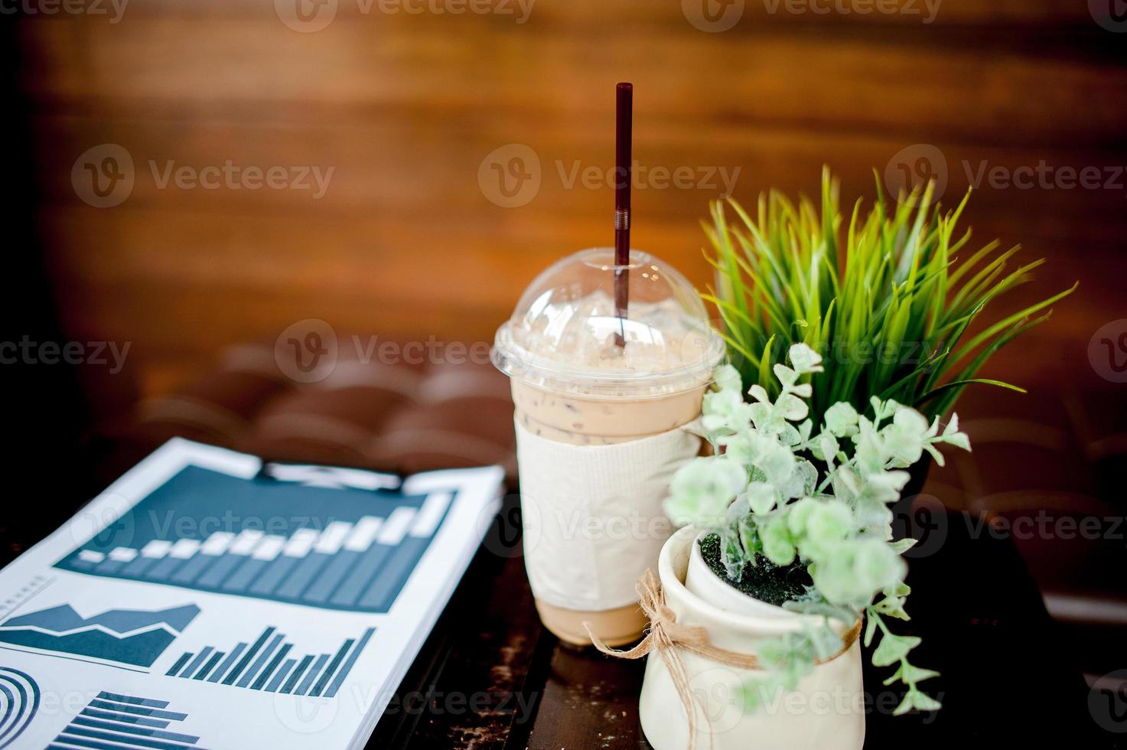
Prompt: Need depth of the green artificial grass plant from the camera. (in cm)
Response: 40.9

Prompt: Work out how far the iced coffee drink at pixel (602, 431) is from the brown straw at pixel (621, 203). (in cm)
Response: 9.7

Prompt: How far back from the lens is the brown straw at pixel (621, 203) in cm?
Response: 41.1

